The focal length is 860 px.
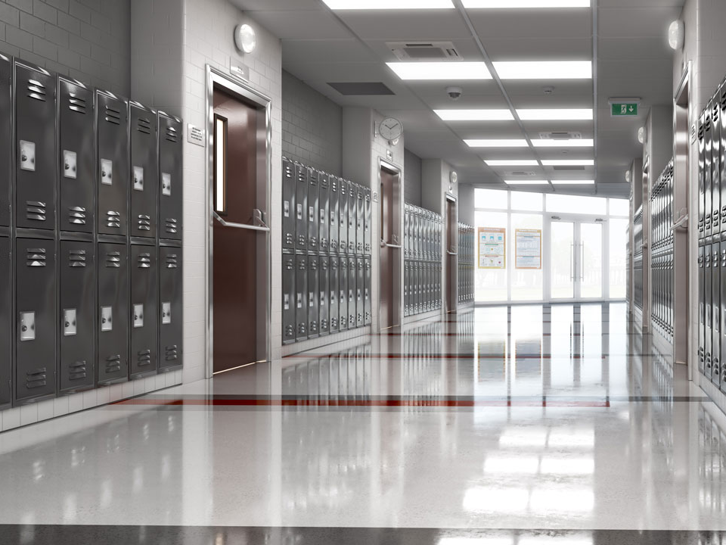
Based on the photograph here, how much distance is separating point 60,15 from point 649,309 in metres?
9.32

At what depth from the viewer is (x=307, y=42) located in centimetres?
862

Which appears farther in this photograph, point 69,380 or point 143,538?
point 69,380

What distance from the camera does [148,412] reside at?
5.24m

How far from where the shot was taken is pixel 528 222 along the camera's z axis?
81.2 feet

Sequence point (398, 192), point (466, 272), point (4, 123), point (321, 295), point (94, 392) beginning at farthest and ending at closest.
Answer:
point (466, 272)
point (398, 192)
point (321, 295)
point (94, 392)
point (4, 123)

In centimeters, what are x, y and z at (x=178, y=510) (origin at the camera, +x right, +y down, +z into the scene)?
(-65, 84, 299)

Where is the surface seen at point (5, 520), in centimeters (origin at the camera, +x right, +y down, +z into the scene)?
(-121, 84, 286)

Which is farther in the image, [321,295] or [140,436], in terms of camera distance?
[321,295]

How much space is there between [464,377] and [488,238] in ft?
57.7

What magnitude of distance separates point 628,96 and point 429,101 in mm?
2543

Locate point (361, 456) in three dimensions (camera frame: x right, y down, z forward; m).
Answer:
(-0.01, 0.84, 3.94)

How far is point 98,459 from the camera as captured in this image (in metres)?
3.86

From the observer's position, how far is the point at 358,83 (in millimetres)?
10456

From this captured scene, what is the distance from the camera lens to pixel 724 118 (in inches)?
190

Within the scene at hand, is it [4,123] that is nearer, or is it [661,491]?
[661,491]

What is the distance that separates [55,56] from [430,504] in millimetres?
4098

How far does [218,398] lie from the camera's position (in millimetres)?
5809

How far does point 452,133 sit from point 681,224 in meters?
6.87

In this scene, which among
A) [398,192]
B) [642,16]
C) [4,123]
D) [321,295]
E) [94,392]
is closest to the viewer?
[4,123]

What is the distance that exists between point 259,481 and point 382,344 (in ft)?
22.2

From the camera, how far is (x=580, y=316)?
55.3 feet

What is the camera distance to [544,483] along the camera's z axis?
343 cm
